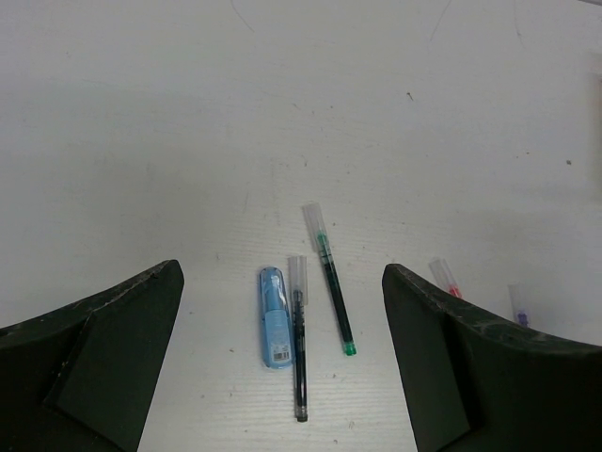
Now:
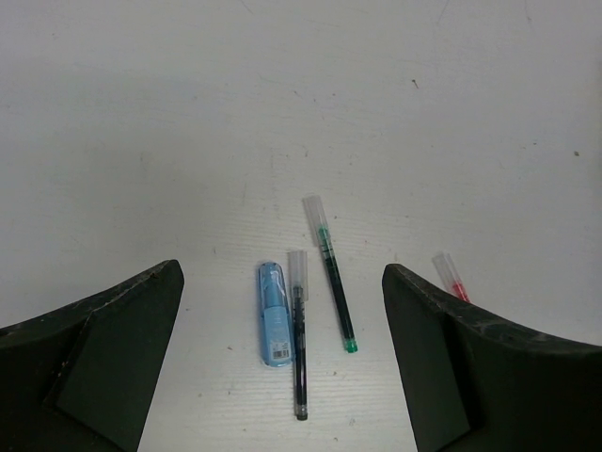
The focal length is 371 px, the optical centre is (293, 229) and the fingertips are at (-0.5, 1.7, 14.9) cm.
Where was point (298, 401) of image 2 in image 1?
[299, 403]
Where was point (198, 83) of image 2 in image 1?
[202, 97]
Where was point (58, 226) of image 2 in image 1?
[69, 233]
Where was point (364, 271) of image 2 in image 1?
[362, 276]
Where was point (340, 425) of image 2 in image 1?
[340, 427]
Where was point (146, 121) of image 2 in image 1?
[152, 133]
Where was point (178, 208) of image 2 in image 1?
[182, 215]
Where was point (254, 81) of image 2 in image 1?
[255, 95]
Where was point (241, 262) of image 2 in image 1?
[243, 267]
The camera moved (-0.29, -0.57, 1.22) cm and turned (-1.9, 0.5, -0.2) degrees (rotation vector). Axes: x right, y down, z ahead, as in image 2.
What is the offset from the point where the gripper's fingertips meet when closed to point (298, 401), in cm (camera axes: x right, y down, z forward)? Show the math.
Same point in image 1: (299, 403)
Lens distortion: small
With the camera's turn undone = (299, 403) rotated by (1.9, -0.5, 0.2) degrees = (295, 388)
Disparity in y = 388 - 401 = -13 px
Pixels from centre = 388 - 229 = 159 px
Depth = (focal length · move down - pixels from centre · move ahead) / disparity = (371 · (-0.57) - 159 · 1.22) / (-13) = (-211.47 - 193.98) / (-13) = -405.45 / (-13) = 31.2 cm
Right of the camera = (x - centre x) · depth / focal length = (298 - 293) · 31.2 / 371 = 0.4 cm
Down from the camera = (y - centre y) · depth / focal length = (401 - 229) · 31.2 / 371 = 14.5 cm
Offset = (right, down, depth) - fingertips = (0.4, 14.5, 31.2) - (-0.5, 1.7, 14.9) = (0.9, 12.8, 16.3) cm
Is that point where the fingertips would close? no
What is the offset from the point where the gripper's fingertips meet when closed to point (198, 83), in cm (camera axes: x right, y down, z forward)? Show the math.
Same point in image 1: (202, 97)
Lens distortion: small
With the camera's turn undone = (202, 97) rotated by (1.9, -0.5, 0.2) degrees = (198, 82)
Disparity in y = 82 - 83 = -1 px, too small to triangulate
Estimated depth ≈ 32.4 cm
Right of the camera ≈ -8.4 cm
Down from the camera ≈ -12.9 cm
Offset = (right, down, depth) - fingertips = (-8.4, -12.9, 32.4) - (-0.5, 1.7, 14.9) = (-7.9, -14.6, 17.5) cm
Is that point where the fingertips would close? no
